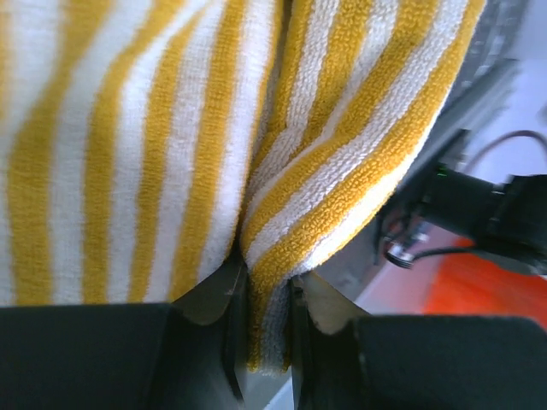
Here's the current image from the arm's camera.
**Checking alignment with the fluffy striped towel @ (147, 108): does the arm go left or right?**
Pretty sure it's left.

